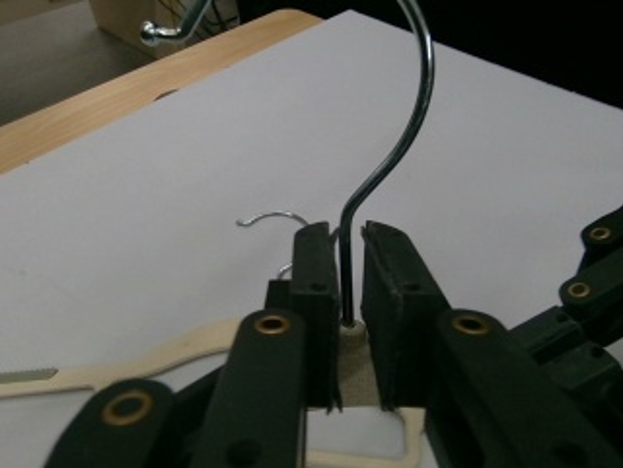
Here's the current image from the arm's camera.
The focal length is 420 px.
Question: Where along the depth axis is point <487, 110>, counting from the camera, in mm? Number only.
Answer: 378

Question: Depth estimate for point <59, 197>, please. Use mm. Number only.
Answer: 289

Question: Would you say point <289, 32> lies more than 200 millimeters from where the camera is? Write 1 for yes and 0 for no.
Answer: 1

Question: Depth reading at point <616, 332>, in mm? Number only.
Answer: 123

Question: Which is the far one, point <30, 36> or point <466, 211>?
Answer: point <30, 36>

Question: Where along the depth axis is point <604, 211>, counting from the camera, in mm? Number only.
Answer: 299

